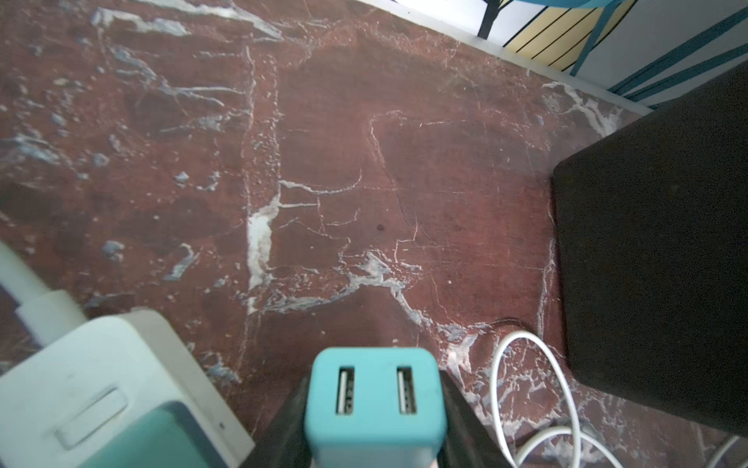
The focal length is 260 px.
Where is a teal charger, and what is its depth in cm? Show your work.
Position in the image: (375, 420)
Endpoints: (306, 407), (444, 407)
Size in the image = 444 - 306 = 138 px
Real size: about 3.9 cm
Distance = focal length * real size / size in the image = 260 * 3.9 / 138 = 7.3 cm
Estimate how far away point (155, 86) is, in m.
0.126
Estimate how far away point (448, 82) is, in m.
0.187
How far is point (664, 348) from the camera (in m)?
0.120
